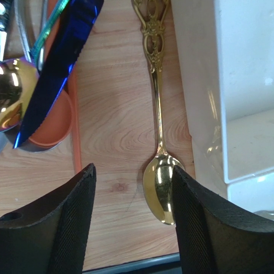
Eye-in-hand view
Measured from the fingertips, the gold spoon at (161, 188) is 7.7 cm away.
